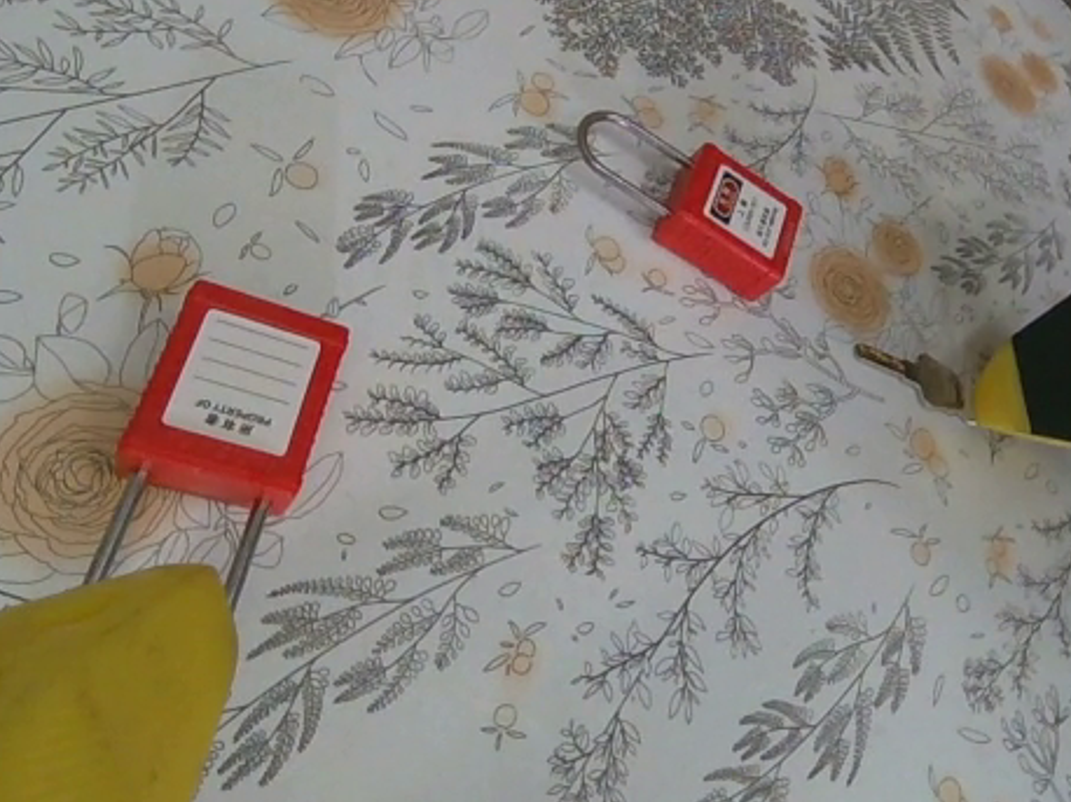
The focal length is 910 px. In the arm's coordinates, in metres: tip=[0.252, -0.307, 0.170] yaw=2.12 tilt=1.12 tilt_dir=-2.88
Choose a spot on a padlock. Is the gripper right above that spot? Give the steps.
Padlock: pixel (728, 220)
Spot straight below the gripper: (342, 753)
Error right in the picture ~ 0.095 m
Error up in the picture ~ 0.167 m
Picture right, in the arm's axes = (cos(yaw), sin(yaw)) = (cos(2.12), sin(2.12)) = (-0.522, 0.853)
Picture up, in the arm's axes = (-sin(yaw), cos(yaw)) = (-0.853, -0.522)
Move = error right * picture right + error up * picture up = 0.095 * (-0.522, 0.853) + 0.167 * (-0.853, -0.522) = (-0.192, -0.006) m
Goal = tip + move = (0.252, -0.307) + (-0.192, -0.006) = (0.060, -0.313) m
Length of the move = sqrt((-0.192)**2 + (-0.006)**2) = 0.192 m
Lined up (within 0.02 m)? 0.192 >= 0.02, so no
